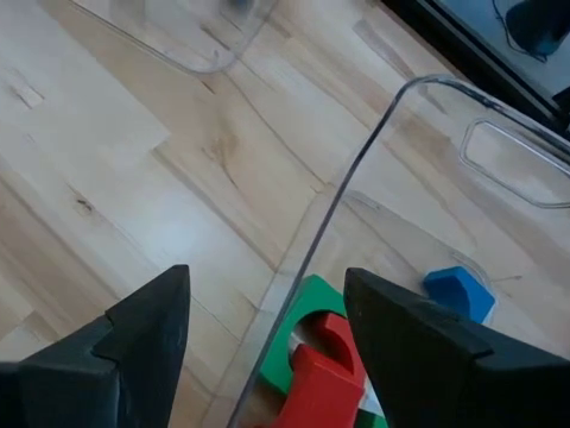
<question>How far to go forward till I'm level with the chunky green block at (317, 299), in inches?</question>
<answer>~3.3 in</answer>
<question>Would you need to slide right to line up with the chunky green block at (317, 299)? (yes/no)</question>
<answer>Yes</answer>
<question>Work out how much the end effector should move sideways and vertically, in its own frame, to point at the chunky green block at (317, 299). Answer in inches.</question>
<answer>1.3 in to the right / 2.4 in down</answer>
